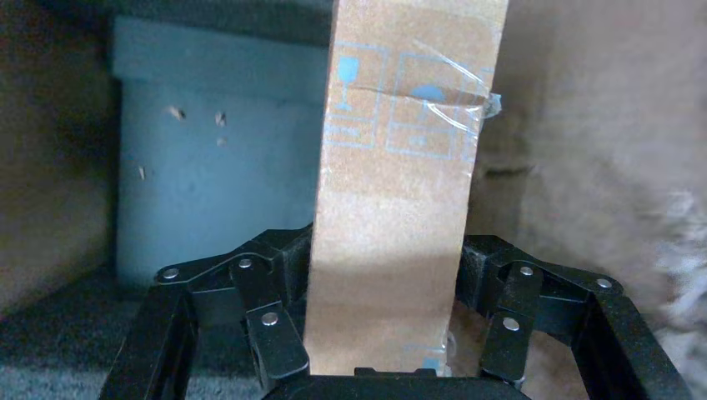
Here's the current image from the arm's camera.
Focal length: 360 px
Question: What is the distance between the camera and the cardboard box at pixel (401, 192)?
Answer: 0.121 metres

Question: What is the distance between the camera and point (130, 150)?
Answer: 0.307 metres

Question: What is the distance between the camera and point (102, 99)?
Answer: 0.291 metres

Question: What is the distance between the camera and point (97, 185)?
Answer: 0.303 metres

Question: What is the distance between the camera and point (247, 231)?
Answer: 0.328 metres

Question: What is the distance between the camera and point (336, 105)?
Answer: 0.116 metres

